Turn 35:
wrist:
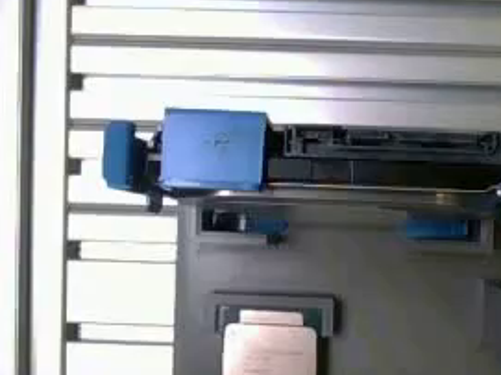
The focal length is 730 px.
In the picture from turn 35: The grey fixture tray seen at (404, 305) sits 328 millimeters from the camera.
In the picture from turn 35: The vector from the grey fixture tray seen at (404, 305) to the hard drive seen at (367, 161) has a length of 158 millimeters.
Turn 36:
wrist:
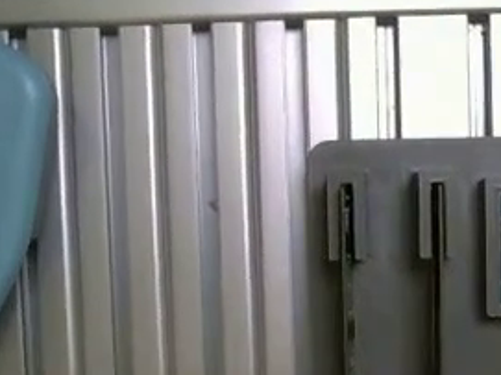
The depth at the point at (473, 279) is 298 millimeters.
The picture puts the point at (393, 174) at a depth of 306 millimeters.
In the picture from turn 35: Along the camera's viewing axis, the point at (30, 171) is 371 millimeters out.
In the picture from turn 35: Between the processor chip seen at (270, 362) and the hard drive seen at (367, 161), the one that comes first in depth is the hard drive.
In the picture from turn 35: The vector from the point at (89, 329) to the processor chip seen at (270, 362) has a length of 96 millimeters.
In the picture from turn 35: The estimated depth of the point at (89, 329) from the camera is 362 millimeters.
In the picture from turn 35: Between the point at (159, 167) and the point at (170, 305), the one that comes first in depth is the point at (159, 167).
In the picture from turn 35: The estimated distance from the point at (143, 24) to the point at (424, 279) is 180 millimeters.
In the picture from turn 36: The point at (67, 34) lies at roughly 338 millimeters from the camera.
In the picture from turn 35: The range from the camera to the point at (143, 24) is 364 millimeters.
